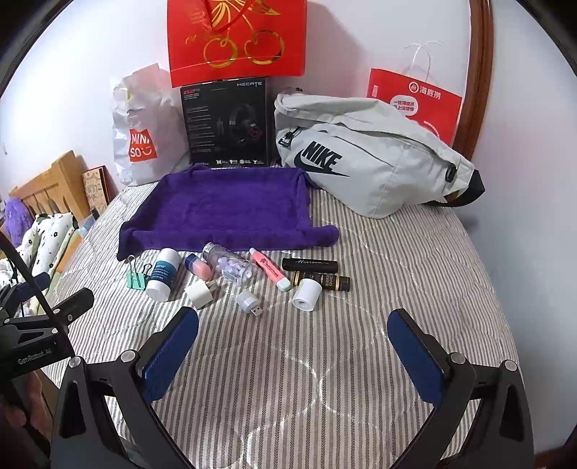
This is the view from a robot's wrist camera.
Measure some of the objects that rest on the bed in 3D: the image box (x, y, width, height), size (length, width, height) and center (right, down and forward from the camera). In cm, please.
1. white tape roll: [291, 279, 31, 33]; [3.1, 2.8, 2.7]; [2.4, 7.8, 27.2] cm
2. clear plastic bottle: [202, 243, 54, 45]; [8.0, 3.4, 3.5]; [-8.9, 4.3, 30.3] cm

